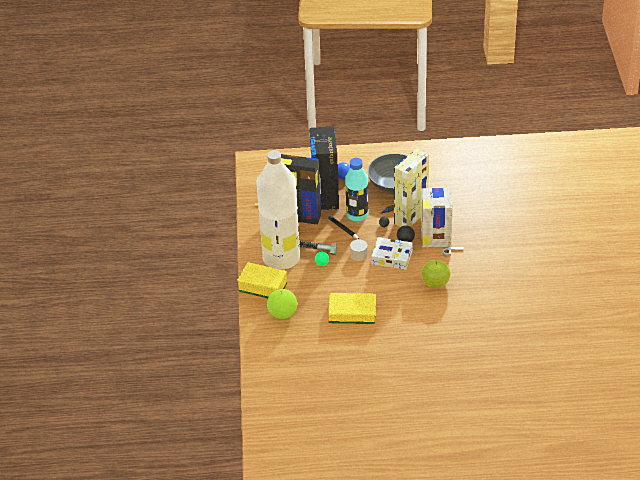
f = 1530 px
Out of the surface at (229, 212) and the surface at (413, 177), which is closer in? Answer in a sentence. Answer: Of the surface at (229, 212) and the surface at (413, 177), nearest the camera position is the surface at (413, 177).
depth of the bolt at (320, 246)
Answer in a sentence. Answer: The photo places the bolt at (320, 246) at a depth of 3.58 m.
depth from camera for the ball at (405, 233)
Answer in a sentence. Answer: Seen from the camera, the ball at (405, 233) lies at a depth of 3.57 m.
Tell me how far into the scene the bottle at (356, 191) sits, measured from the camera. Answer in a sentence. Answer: Relative to the camera, the bottle at (356, 191) sits at a depth of 3.60 m.
